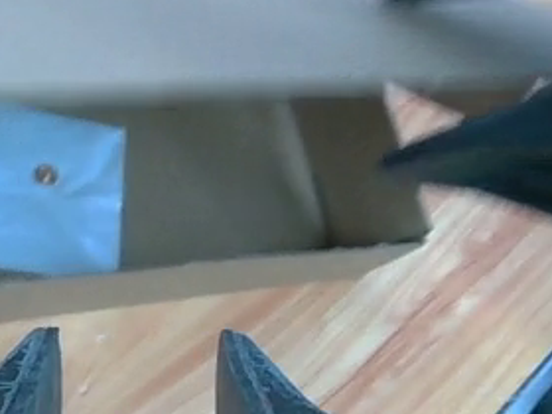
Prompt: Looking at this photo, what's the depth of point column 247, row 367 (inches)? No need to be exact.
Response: 5 inches.

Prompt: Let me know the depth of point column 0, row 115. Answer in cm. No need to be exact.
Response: 41 centimetres.

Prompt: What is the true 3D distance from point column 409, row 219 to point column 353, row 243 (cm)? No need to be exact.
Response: 4 centimetres.

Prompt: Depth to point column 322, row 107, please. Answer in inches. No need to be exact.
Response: 19 inches.

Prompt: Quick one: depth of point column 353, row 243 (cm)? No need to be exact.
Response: 47 centimetres.

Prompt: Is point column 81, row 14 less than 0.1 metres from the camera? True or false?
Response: False.

